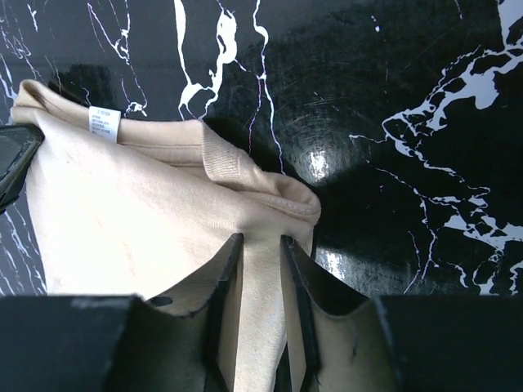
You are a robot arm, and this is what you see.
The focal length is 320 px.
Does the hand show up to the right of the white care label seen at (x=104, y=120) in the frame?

yep

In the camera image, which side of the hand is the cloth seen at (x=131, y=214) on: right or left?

left

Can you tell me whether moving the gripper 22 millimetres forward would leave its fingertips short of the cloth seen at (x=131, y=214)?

yep

